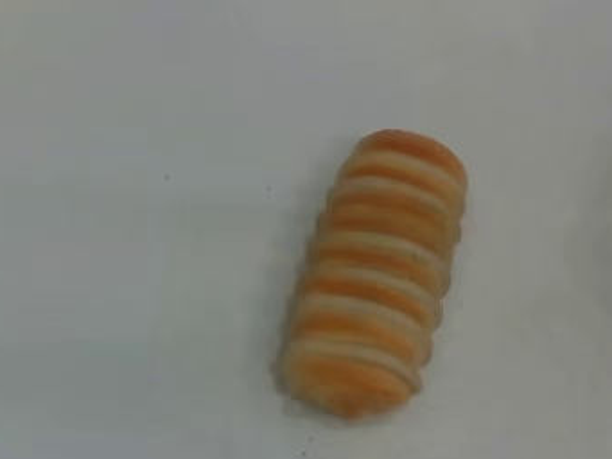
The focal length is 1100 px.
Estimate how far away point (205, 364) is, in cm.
50.3
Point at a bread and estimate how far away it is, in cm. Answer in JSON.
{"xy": [372, 273], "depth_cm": 48.6}
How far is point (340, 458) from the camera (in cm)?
48.5
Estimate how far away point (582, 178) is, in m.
0.563
